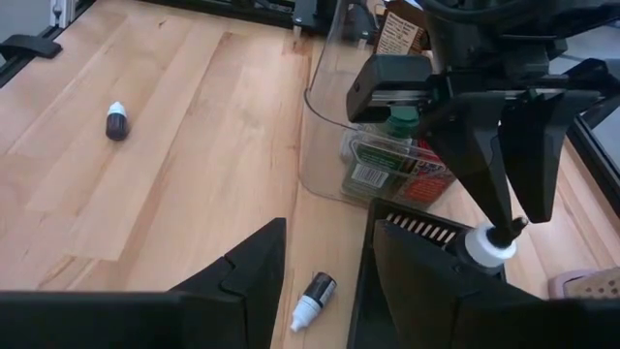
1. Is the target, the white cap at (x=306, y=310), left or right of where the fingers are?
Left.
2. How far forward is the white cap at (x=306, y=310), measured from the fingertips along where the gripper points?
9.4 centimeters.
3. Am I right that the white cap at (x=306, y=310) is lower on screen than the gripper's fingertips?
Yes.
